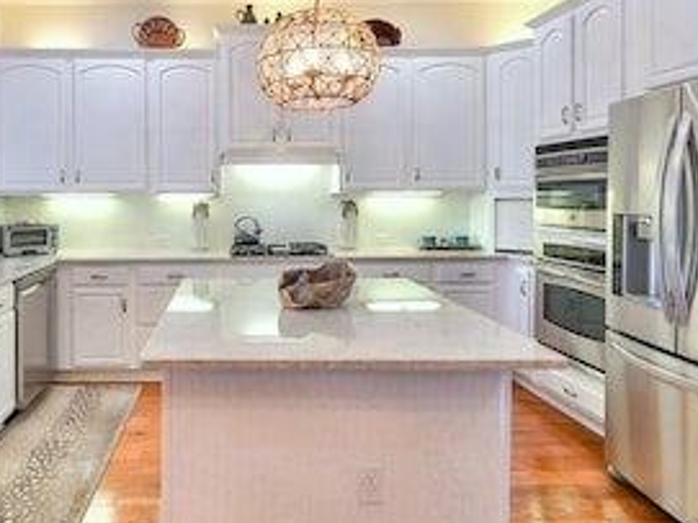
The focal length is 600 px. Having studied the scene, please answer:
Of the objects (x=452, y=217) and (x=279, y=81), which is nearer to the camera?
(x=279, y=81)

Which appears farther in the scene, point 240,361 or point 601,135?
point 601,135

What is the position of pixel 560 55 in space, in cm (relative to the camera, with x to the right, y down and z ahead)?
(121, -127, 386)

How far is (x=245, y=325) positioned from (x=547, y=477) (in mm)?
1857

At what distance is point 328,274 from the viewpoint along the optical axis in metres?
2.51

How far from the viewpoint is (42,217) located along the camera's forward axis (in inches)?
179

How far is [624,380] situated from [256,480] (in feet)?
5.89

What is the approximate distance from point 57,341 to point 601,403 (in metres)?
3.43

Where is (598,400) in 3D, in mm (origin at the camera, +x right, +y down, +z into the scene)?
(1255, 704, 3660)

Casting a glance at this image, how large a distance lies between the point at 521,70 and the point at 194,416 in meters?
3.57

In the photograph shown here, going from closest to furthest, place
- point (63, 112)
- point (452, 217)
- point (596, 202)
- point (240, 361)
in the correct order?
point (240, 361)
point (596, 202)
point (63, 112)
point (452, 217)

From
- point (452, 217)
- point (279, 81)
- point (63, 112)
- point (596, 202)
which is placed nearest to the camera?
point (279, 81)

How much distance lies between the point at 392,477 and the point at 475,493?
27 centimetres

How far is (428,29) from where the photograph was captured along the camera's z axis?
5.06 metres

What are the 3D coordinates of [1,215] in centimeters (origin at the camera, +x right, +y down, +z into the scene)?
(-278, -37, 434)

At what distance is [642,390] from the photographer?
2.89 metres

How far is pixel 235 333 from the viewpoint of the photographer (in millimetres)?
2019

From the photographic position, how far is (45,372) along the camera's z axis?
3.90 m

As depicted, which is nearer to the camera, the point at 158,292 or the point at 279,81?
the point at 279,81

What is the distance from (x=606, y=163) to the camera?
337 centimetres

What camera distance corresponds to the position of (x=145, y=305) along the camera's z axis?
14.0 feet

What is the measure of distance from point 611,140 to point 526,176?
57.3 inches

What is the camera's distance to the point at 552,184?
390 centimetres
